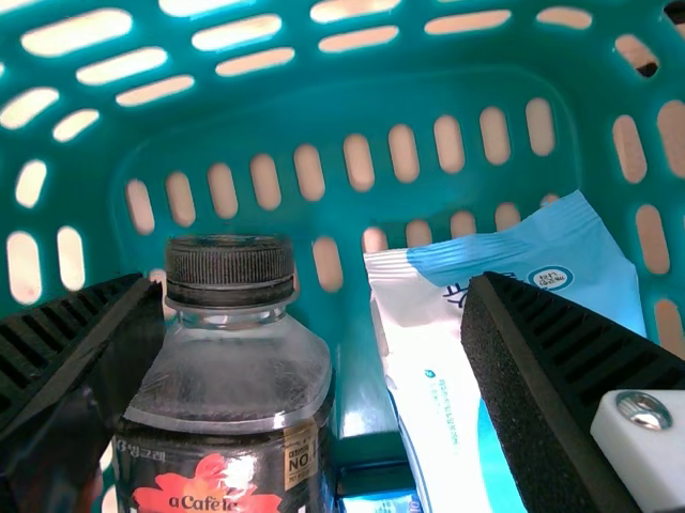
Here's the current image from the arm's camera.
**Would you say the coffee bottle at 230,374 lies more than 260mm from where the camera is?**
No

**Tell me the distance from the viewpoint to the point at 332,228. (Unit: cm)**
It's about 16.7cm away.

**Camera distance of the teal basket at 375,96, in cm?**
Approximately 16.0cm.

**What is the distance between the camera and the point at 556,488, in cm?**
It's about 6.6cm away.

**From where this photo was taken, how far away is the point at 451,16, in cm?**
Approximately 12.7cm.

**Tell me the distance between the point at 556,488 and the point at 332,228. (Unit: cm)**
About 11.7cm, straight-line.

